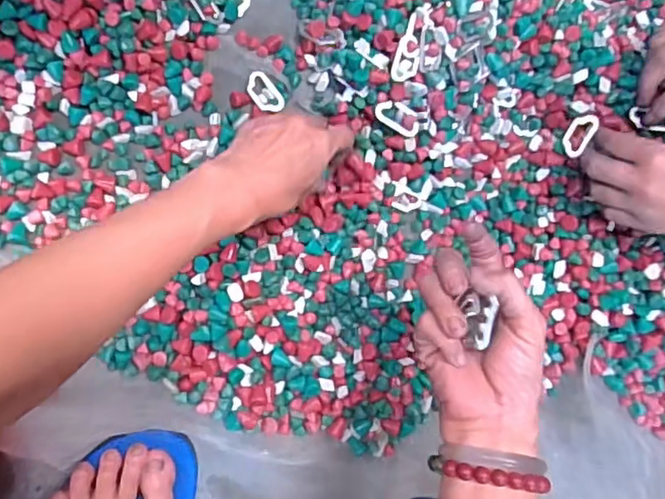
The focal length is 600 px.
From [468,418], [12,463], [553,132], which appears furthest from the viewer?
[553,132]

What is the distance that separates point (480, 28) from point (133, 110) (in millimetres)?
295

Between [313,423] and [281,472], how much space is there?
51 mm

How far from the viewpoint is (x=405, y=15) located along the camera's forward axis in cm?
48.9

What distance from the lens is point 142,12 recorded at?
459 millimetres

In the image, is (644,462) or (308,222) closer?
(308,222)

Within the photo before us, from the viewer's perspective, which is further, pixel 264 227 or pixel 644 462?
pixel 644 462

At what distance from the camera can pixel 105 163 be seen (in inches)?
18.90

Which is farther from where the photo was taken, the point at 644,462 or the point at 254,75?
the point at 644,462

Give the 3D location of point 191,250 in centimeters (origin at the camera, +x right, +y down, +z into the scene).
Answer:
(-8.4, 0.0, 35.0)

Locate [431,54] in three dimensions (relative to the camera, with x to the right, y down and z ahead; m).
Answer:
(0.081, -0.160, 0.486)

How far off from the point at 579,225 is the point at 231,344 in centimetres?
31.9

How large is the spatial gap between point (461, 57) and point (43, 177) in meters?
0.35

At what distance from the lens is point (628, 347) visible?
56.2cm

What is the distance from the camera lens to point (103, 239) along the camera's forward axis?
31.4 cm

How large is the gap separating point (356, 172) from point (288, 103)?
0.279ft

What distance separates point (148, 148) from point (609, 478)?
50.8cm

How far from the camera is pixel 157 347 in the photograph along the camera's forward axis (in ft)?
1.59

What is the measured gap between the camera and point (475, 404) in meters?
0.38

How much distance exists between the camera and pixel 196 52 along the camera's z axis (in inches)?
19.33

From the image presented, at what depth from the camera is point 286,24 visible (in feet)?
1.65

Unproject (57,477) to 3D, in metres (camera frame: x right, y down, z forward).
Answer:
(-0.217, 0.179, 0.475)

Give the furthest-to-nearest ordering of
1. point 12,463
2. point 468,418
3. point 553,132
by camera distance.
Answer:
point 553,132, point 12,463, point 468,418
